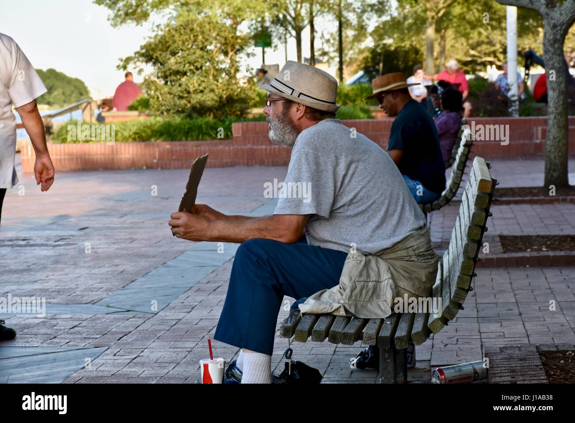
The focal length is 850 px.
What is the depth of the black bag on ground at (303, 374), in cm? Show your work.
Edges: (279, 375), (322, 378)
Real size ≈ 20.4 cm
Size in the image = √((322 - 279)² + (378 - 375)²) = 43 px
Depth = focal length × real size / size in the image = 850 × 20.4 / 43 = 403.3 cm
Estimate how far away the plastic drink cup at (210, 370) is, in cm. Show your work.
Edges: (214, 358), (214, 383)
Real size ≈ 11.5 cm
Size in the image = 383 - 358 = 25 px
Depth = focal length × real size / size in the image = 850 × 11.5 / 25 = 391.0 cm
